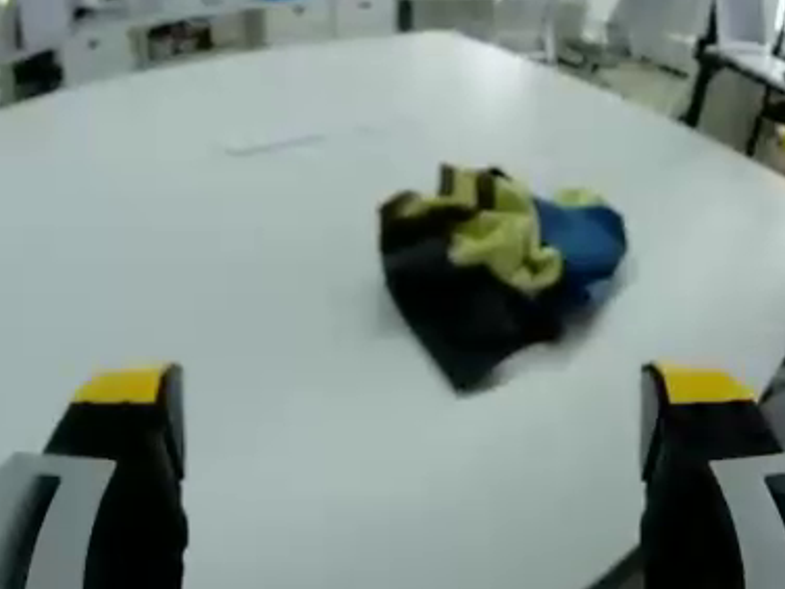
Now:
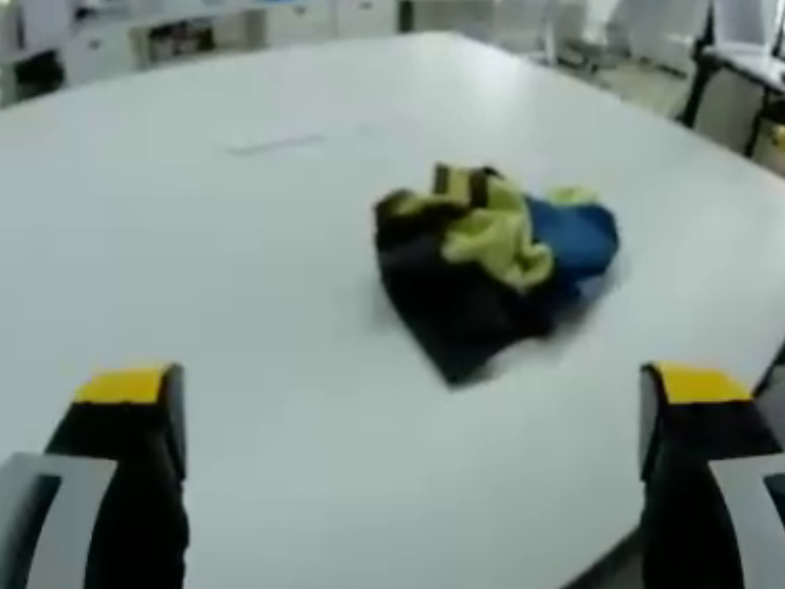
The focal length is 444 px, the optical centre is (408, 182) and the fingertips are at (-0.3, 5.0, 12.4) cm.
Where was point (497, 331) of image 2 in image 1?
[504, 335]
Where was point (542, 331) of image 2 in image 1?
[551, 336]
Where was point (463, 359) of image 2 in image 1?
[470, 364]
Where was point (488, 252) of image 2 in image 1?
[495, 256]
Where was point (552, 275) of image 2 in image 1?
[561, 278]
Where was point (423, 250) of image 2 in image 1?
[429, 253]
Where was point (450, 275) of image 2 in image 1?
[457, 279]
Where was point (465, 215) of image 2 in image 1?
[472, 217]
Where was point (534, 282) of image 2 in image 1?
[543, 285]
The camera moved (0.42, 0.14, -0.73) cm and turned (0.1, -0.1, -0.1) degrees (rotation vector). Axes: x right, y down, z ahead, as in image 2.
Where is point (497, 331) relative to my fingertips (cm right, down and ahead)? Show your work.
Match in image 1: (504, 335)
Lens distortion: small
Corrected for the turn = (504, 335) rotated by (-0.1, 0.1, 0.1) degrees = (505, 336)
Shift in x = 505 - 497 = 8 px, too small to triangulate
Depth ≈ 28.6 cm
Right of the camera ≈ 6.1 cm
Down from the camera ≈ 10.1 cm
From the fingertips = (right, down, depth) - fingertips = (6.1, 10.1, 28.6) - (-0.3, 5.0, 12.4) = (6.4, 5.1, 16.2) cm
Between the fingers? no
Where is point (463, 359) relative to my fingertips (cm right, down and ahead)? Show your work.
Match in image 1: (470, 364)
Lens distortion: small
Corrected for the turn = (470, 364) rotated by (-0.1, 0.1, 0.1) degrees = (471, 365)
Shift in x = 471 - 463 = 8 px, too small to triangulate
Depth ≈ 28.2 cm
Right of the camera ≈ 3.7 cm
Down from the camera ≈ 11.9 cm
From the fingertips = (right, down, depth) - fingertips = (3.7, 11.9, 28.2) - (-0.3, 5.0, 12.4) = (4.0, 6.9, 15.8) cm
Between the fingers? no
